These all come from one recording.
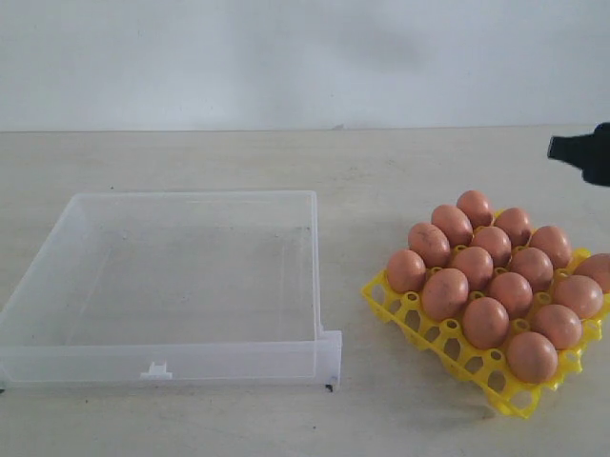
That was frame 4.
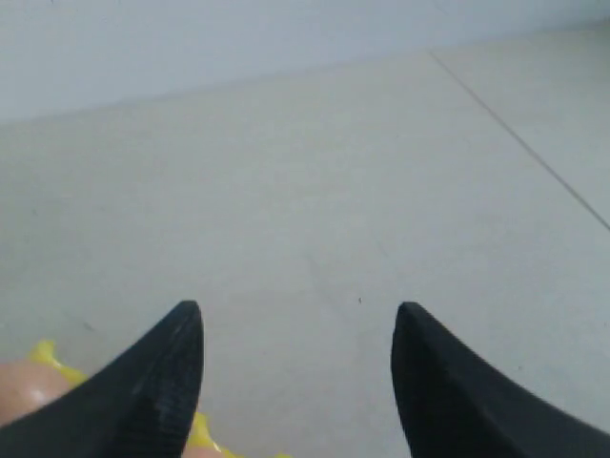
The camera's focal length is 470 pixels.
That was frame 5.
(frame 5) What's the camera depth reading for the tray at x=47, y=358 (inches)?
Somewhere near 9.9 in.

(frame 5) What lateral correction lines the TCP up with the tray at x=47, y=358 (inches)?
Approximately 5.3 in to the left.

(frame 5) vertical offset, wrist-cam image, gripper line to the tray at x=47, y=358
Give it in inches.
Nudge it 3.5 in down.

